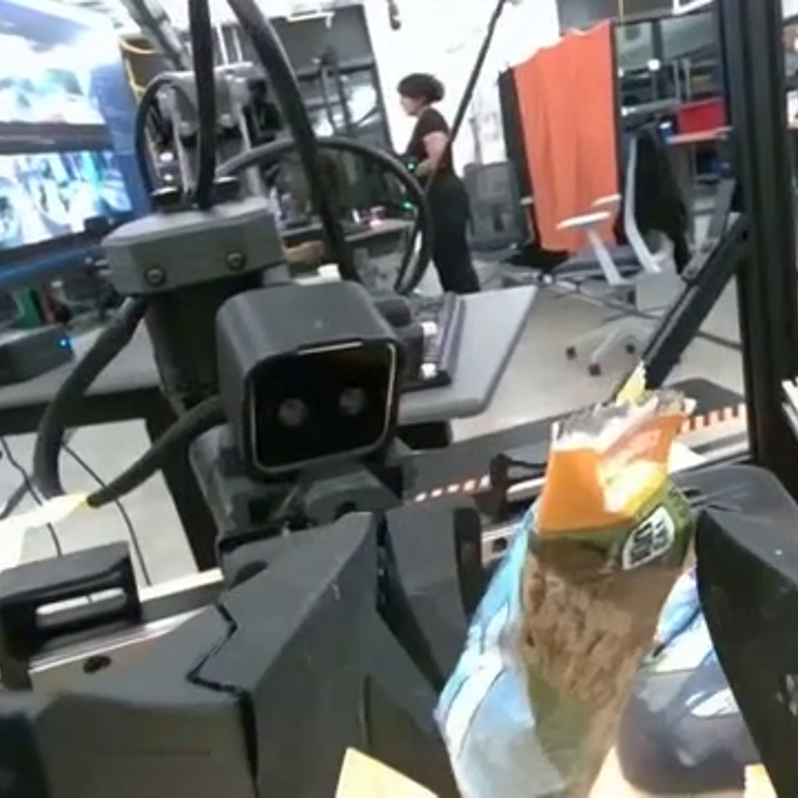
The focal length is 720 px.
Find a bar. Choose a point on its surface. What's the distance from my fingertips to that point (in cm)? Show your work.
Where the fingertips would meet: pixel (531, 531), depth: about 11.0 cm
Bar: pixel (581, 581), depth: about 9.9 cm
Forward = object depth - fingertip depth = 9.9 - 11.0 = -1.1 cm
Right of the fingertips: about 0.6 cm
Down from the fingertips: about 0.5 cm
Straight-line distance = sqrt(forward^2 + right^2 + down^2) = sqrt((-1.1)^2 + 0.6^2 + 0.5^2) = 1.3 cm
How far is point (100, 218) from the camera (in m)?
1.197
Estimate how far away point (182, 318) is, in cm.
24.7
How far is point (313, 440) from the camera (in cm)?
21.5
